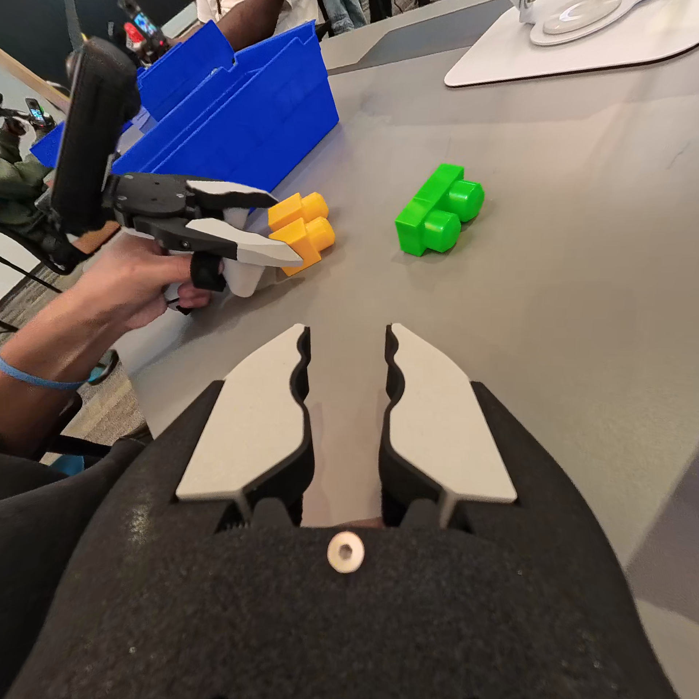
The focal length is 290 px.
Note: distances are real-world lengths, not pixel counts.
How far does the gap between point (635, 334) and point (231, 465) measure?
191 millimetres

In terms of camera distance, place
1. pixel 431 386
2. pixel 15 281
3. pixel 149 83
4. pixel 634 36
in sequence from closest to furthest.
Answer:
pixel 431 386, pixel 634 36, pixel 149 83, pixel 15 281

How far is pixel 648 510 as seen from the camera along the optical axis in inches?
4.54

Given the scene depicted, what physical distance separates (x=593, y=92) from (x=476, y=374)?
0.27 meters

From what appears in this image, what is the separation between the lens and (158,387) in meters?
0.29

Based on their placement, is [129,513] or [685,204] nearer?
[129,513]

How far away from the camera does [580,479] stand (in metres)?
0.13

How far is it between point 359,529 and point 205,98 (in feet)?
2.09

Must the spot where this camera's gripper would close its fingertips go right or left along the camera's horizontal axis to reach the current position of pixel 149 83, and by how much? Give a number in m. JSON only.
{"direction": "left", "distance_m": 0.471}

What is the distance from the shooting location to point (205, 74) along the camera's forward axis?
754 mm

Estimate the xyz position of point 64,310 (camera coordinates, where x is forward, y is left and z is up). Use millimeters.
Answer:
(256, 248, 34)

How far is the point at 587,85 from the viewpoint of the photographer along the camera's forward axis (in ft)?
0.82

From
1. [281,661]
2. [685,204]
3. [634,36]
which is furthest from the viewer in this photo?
[634,36]

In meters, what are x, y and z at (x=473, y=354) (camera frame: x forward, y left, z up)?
(0.176, -0.074, -0.003)

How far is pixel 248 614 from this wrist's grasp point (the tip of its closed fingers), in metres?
0.11

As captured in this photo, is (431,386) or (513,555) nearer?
(513,555)

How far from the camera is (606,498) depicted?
12.2cm

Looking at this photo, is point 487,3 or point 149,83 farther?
point 149,83

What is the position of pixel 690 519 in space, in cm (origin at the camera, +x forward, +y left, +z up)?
(11.0, -12.8, -6.4)

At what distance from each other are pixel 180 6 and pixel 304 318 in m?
4.42

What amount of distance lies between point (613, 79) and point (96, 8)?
4.17 m

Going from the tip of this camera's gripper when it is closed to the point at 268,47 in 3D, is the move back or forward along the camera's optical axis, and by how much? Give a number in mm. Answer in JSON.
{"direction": "forward", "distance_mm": 269}

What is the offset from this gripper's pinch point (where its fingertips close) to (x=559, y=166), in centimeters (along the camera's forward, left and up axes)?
(7.6, -15.8, 12.7)

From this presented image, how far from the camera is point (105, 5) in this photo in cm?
247.9

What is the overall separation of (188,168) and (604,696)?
426 millimetres

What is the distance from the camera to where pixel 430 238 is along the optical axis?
0.21 metres

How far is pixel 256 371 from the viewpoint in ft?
0.32
